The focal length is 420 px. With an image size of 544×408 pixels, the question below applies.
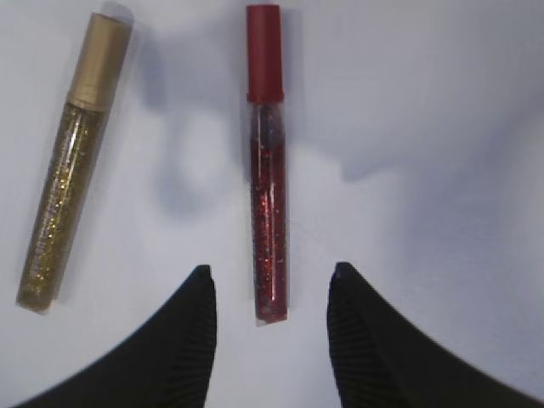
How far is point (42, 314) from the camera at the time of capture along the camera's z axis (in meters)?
0.197

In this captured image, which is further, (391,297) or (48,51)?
(391,297)

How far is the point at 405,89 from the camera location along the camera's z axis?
0.159 metres

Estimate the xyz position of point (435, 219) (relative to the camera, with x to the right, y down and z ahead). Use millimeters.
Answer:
(68, 13, 176)

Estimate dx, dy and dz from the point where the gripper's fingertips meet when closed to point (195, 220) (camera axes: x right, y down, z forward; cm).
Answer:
(-3.3, -1.2, 5.8)

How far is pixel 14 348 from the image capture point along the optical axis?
0.204m

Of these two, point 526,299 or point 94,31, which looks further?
point 526,299

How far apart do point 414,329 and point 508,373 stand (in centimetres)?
15.6

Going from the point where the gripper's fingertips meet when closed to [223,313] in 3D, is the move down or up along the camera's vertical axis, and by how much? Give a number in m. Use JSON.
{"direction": "down", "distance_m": 0.032}

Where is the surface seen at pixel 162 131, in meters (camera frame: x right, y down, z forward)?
(-0.044, -0.023, 0.167)

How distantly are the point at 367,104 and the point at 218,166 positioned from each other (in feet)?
0.210

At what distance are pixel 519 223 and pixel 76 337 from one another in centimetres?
20.6

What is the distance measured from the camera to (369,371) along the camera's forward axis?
0.262 feet

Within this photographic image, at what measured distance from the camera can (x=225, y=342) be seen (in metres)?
0.199

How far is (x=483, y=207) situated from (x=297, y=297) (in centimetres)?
8.8

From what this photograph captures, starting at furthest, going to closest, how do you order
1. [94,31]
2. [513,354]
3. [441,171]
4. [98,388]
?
1. [513,354]
2. [441,171]
3. [94,31]
4. [98,388]

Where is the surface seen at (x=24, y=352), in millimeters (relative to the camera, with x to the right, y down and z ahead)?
(-122, 80, 204)

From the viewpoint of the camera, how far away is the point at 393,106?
161 millimetres

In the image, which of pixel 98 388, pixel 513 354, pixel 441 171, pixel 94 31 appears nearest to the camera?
pixel 98 388

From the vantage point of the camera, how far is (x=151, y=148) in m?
0.169

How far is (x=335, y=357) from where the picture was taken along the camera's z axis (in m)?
0.109

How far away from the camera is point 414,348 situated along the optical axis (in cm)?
7.6

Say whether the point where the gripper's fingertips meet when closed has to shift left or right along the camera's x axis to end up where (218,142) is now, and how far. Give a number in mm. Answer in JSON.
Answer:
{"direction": "left", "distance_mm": 21}

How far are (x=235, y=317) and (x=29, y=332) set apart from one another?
9.9cm

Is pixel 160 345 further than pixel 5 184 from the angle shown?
No

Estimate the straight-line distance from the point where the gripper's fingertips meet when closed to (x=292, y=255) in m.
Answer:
0.063
